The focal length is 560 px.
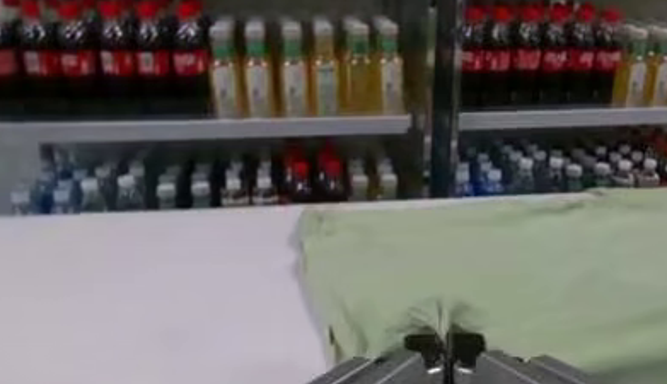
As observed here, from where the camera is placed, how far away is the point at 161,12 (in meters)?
1.217

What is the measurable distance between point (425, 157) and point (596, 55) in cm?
50.8

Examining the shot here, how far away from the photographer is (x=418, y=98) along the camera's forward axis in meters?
1.206

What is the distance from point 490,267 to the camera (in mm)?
427

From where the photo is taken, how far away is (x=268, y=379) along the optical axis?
353 millimetres

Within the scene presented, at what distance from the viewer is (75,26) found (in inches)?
46.57

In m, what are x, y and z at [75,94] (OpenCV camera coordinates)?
(-0.522, -0.199, 1.230)

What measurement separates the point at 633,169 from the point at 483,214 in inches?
43.49

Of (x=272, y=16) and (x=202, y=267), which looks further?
(x=272, y=16)

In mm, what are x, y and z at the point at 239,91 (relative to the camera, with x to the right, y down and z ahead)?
(-196, -216, 1244)

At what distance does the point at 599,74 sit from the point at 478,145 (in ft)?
1.218

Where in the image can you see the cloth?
(630, 284)

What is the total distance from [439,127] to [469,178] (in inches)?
8.12

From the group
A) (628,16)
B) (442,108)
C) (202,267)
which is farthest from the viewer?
(628,16)

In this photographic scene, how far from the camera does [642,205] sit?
53.9 centimetres

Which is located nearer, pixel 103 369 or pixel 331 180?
pixel 103 369

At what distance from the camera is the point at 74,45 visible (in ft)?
3.899

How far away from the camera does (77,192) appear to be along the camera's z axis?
4.258 feet
